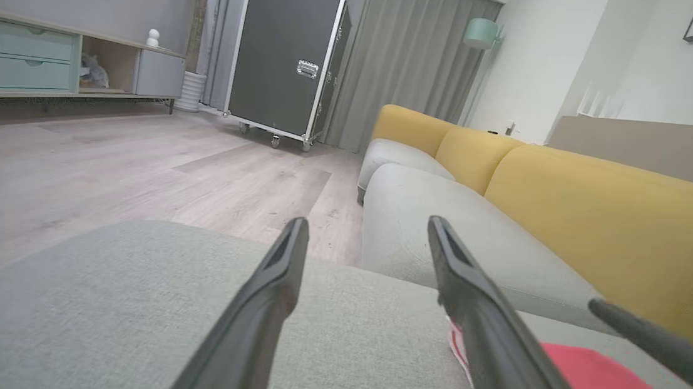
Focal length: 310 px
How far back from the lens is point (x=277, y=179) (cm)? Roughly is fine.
190 cm
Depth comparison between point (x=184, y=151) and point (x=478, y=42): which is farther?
point (x=478, y=42)
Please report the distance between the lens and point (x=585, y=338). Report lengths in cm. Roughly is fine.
43 cm
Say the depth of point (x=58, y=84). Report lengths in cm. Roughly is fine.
162 cm
